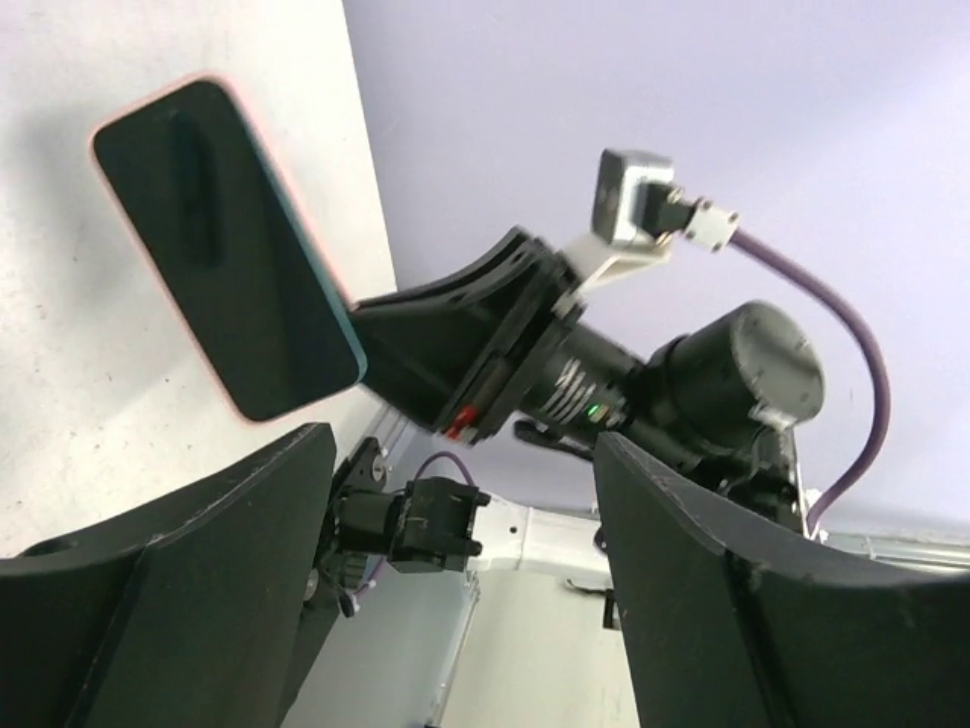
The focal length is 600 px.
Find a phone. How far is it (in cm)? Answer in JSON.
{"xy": [184, 163], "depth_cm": 24.6}
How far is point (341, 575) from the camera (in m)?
0.59
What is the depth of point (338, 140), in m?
0.58
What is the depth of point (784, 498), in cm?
30.2
